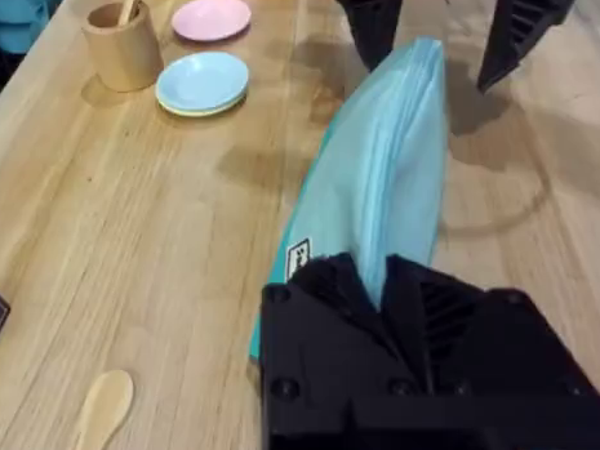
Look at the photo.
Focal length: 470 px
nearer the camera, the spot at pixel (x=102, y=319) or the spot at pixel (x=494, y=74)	The spot at pixel (x=102, y=319).
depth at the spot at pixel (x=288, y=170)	348 millimetres.
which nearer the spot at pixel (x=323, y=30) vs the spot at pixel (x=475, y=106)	The spot at pixel (x=475, y=106).
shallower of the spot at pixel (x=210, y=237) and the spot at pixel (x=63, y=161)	The spot at pixel (x=210, y=237).
